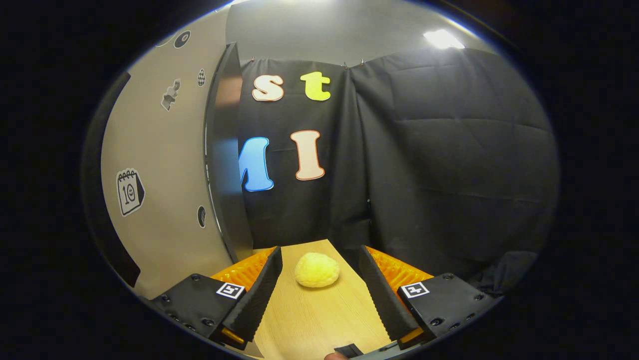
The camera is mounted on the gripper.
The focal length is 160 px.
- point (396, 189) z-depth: 77.9cm
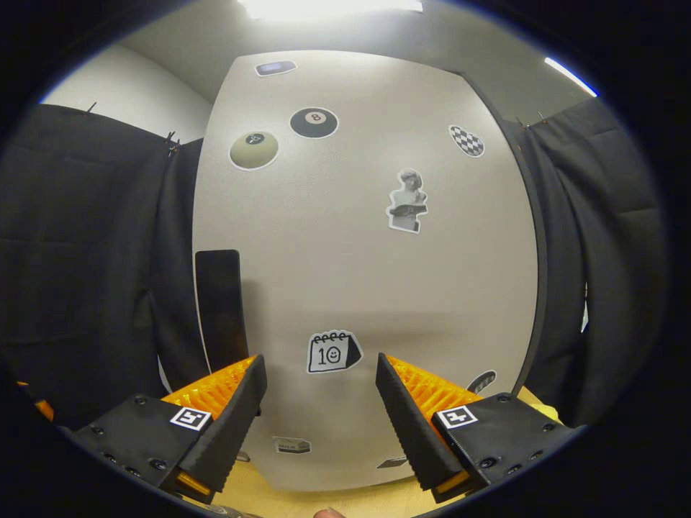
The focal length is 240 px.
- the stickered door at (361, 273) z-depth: 18.4cm
